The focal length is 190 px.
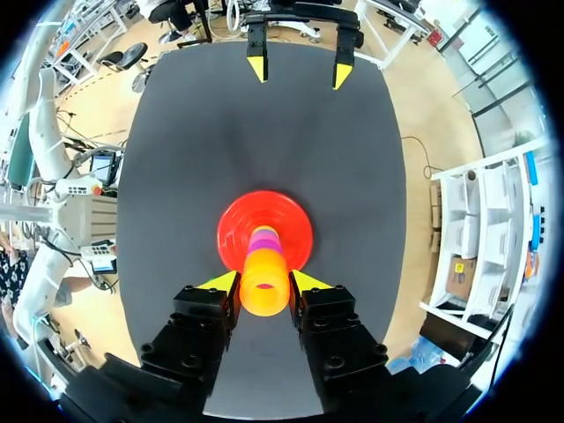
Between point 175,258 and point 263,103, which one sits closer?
point 175,258

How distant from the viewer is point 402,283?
1.03 m

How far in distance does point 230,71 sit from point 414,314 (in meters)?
1.91

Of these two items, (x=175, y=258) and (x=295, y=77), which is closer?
(x=175, y=258)

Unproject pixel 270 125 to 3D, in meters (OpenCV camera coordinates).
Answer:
(-0.003, -0.162, 0.351)

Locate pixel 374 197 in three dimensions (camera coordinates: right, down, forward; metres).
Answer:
(0.215, -0.017, 0.345)

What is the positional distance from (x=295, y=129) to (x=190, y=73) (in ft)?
1.04

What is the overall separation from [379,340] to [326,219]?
36.4 centimetres

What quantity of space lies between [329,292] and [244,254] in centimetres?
24.1

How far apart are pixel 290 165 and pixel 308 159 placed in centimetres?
3.9

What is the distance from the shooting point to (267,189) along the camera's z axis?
1.124ft

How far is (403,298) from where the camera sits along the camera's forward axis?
1.02 meters

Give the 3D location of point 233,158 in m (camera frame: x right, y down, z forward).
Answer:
(-0.072, -0.092, 0.345)

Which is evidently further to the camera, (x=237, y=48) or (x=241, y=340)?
(x=237, y=48)

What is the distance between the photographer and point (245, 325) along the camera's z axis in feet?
1.06

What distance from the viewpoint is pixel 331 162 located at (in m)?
0.35

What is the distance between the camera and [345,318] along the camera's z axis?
69 mm

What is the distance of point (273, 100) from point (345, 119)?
0.16m

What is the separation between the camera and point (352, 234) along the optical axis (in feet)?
1.11

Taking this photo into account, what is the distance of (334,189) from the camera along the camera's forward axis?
13.59 inches

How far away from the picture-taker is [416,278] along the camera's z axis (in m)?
1.03
